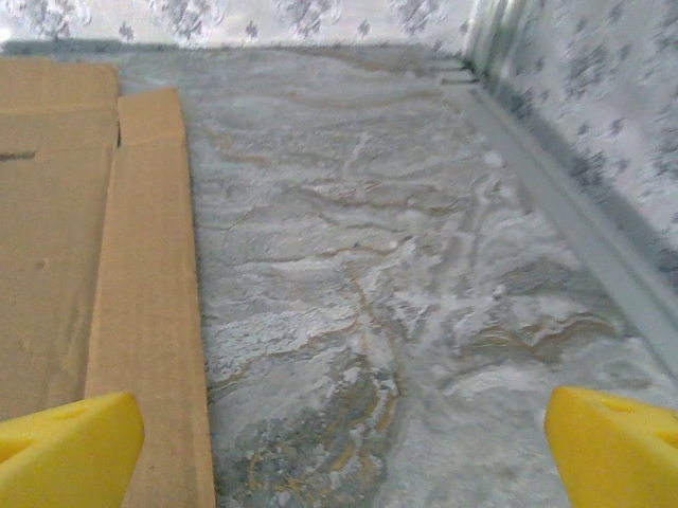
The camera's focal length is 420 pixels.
Looking through the camera, the point at (431, 156) is about 307 millimetres away.
The distance from the camera to the metal strip @ (572, 212) is 285 millimetres.
The point at (244, 394) appears at a camera distance of 176 millimetres.
The point at (400, 292) has a depth from the camera of 219 millimetres.
The distance between the lens and the point at (540, 246) is 250 millimetres.
